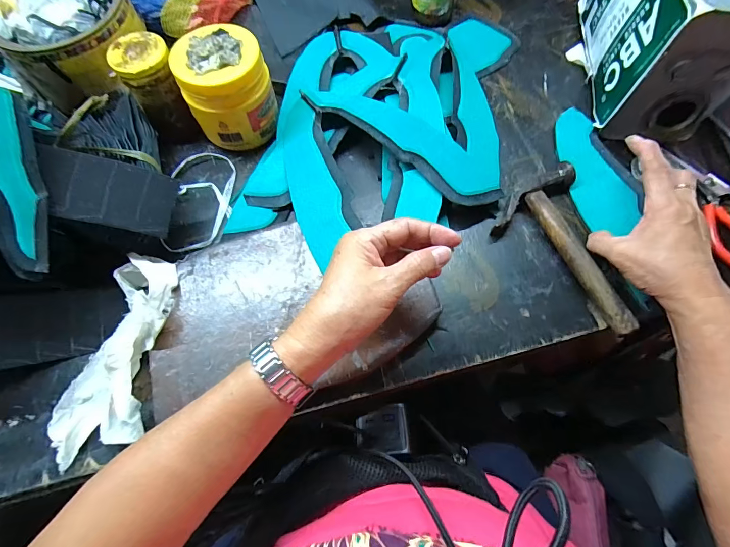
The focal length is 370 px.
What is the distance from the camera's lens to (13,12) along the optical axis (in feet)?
1.288

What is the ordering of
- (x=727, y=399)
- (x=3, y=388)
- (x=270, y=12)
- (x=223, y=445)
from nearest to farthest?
(x=223, y=445), (x=727, y=399), (x=3, y=388), (x=270, y=12)

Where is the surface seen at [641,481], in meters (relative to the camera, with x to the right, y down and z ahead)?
(0.356, 0.268, 0.479)

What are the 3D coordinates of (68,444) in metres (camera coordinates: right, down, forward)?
(-0.258, 0.149, 0.323)

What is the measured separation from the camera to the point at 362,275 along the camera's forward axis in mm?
254

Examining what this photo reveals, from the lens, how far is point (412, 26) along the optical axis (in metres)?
0.527

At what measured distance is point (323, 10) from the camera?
0.526 metres

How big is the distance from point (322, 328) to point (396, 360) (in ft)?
0.451

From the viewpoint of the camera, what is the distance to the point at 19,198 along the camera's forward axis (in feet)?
0.968

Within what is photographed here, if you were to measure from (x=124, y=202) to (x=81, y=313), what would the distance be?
0.122m

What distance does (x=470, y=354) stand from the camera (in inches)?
14.20

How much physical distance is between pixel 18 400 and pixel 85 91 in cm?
33.2

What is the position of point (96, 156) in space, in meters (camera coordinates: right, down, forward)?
(-0.248, -0.108, 0.343)

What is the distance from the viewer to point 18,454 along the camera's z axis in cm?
33.6

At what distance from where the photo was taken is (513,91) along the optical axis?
1.592ft

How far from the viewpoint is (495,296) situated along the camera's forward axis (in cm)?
38.2

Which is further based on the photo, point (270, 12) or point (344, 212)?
point (270, 12)

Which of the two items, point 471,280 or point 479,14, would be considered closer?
point 471,280

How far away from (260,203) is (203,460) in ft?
0.878

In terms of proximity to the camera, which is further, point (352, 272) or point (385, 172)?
point (385, 172)

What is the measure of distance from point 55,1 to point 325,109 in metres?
0.307

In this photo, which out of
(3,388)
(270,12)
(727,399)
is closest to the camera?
(727,399)

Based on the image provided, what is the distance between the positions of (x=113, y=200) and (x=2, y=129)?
0.085 metres
